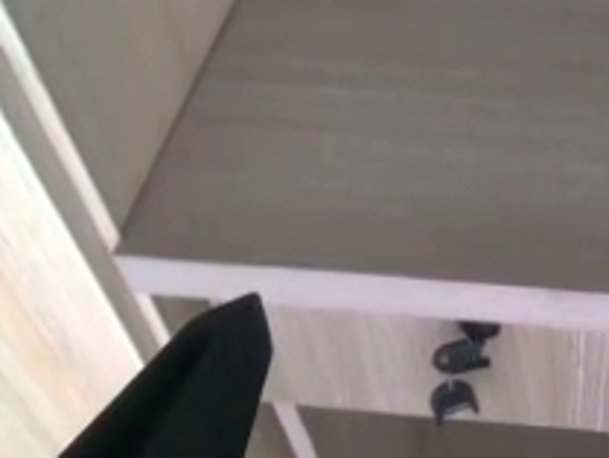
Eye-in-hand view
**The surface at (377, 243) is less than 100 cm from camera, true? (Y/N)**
Y

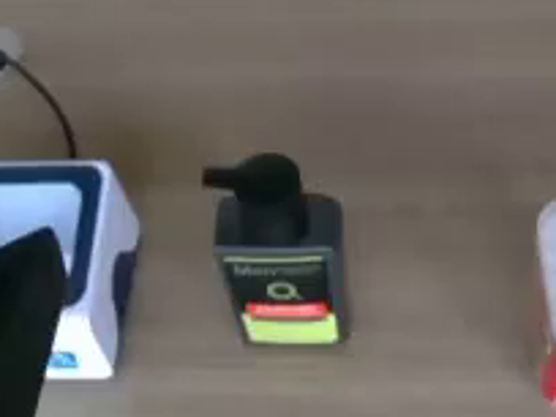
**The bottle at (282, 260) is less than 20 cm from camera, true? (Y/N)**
N

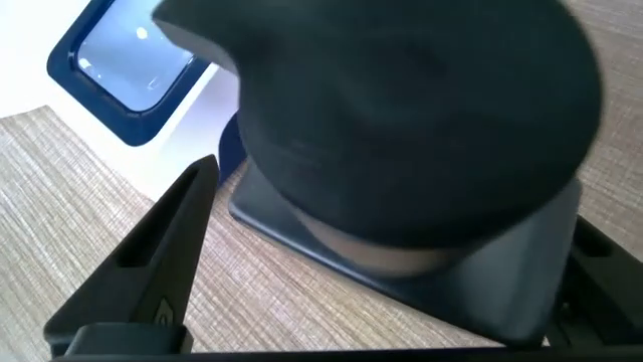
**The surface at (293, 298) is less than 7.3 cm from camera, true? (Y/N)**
N

